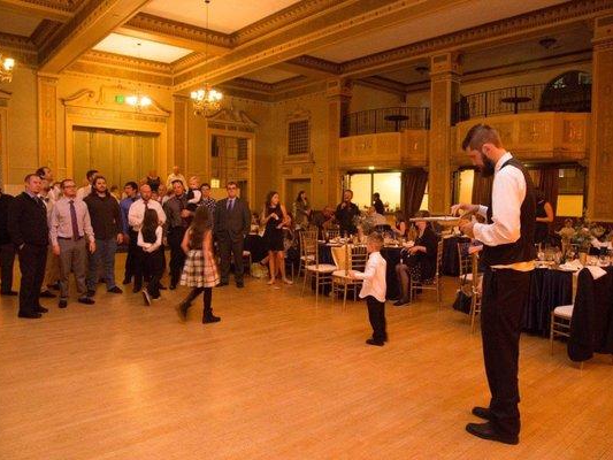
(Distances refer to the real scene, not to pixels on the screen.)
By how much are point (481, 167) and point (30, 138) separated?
12128 mm

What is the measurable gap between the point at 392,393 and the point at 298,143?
42.8 feet

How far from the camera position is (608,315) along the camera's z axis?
4.51 meters

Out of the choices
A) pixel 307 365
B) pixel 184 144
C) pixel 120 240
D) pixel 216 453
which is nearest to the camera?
pixel 216 453

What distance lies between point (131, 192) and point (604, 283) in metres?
6.40

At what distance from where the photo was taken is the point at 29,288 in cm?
581

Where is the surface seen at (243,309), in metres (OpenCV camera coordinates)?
(-0.80, 1.01, 6.49)

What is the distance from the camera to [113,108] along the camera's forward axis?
13460 millimetres

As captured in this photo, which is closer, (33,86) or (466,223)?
(466,223)

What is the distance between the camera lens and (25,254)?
5.72 metres

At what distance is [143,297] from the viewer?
274 inches

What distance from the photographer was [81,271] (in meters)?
6.56

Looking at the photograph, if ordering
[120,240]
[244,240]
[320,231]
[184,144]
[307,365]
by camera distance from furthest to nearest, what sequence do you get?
[184,144]
[320,231]
[244,240]
[120,240]
[307,365]

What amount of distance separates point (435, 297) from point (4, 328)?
217 inches

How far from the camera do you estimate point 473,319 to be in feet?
18.1

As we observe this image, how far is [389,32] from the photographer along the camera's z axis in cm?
1150

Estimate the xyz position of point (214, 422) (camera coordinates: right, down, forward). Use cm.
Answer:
(-59, 123, 327)

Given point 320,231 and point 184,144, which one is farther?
point 184,144

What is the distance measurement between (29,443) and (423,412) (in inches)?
96.9

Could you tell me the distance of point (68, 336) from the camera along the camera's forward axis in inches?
203

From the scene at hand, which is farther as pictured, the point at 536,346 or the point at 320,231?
the point at 320,231

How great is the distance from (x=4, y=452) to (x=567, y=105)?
1355cm

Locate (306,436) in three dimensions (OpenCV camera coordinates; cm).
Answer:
(0, 125, 311)
